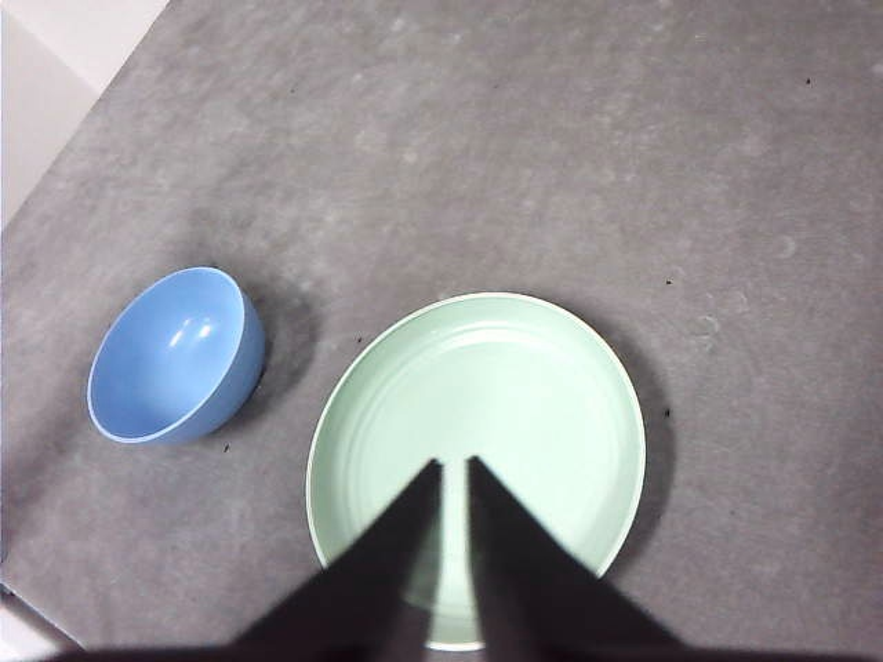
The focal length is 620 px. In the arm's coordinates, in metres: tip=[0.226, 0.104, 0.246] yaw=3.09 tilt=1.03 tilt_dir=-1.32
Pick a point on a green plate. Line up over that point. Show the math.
Green plate: pixel (501, 378)
Going straight down, the gripper lands at: (656, 636)
Gap right in the picture: about -0.064 m
Gap up in the picture: about 0.141 m
Picture right, in the arm's axes = (cos(yaw), sin(yaw)) = (cos(3.09), sin(3.09)) = (-0.999, 0.052)
Picture up, in the arm's axes = (-sin(yaw), cos(yaw)) = (-0.052, -0.999)
Move = gap right * picture right + gap up * picture up = -0.064 * (-0.999, 0.052) + 0.141 * (-0.052, -0.999) = (0.057, -0.144) m
Target = tip + move = (0.226, 0.104) + (0.057, -0.144) = (0.283, -0.040) m
Length of the move = sqrt(0.057^2 + (-0.144)^2) = 0.155 m
Already lined up (within 0.02 m)? 0.155 >= 0.02, so no
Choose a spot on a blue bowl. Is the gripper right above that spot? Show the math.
Blue bowl: pixel (180, 359)
Going straight down, the gripper lands at: (656, 636)
Gap right in the picture: about -0.323 m
Gap up in the picture: about 0.206 m
Picture right, in the arm's axes = (cos(yaw), sin(yaw)) = (cos(3.09), sin(3.09)) = (-0.999, 0.052)
Picture up, in the arm's axes = (-sin(yaw), cos(yaw)) = (-0.052, -0.999)
Move = gap right * picture right + gap up * picture up = -0.323 * (-0.999, 0.052) + 0.206 * (-0.052, -0.999) = (0.312, -0.223) m
Target = tip + move = (0.226, 0.104) + (0.312, -0.223) = (0.538, -0.119) m
Length of the move = sqrt(0.312^2 + (-0.223)^2) = 0.384 m
Lined up (within 0.02 m)? 0.384 >= 0.02, so no
